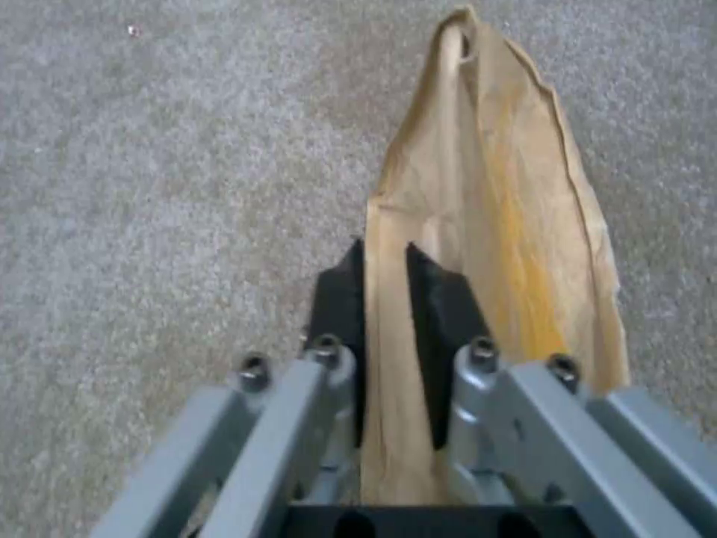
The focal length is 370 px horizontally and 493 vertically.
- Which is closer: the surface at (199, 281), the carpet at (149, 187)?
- The surface at (199, 281), I think.
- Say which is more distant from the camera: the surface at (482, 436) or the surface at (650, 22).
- It's the surface at (650, 22).
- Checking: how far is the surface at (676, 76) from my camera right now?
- I'd estimate 21.2 centimeters.
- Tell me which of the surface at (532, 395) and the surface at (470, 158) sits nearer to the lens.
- The surface at (532, 395) is the nearer one.
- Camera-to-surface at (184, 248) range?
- Roughly 18.8 centimeters from the viewpoint.
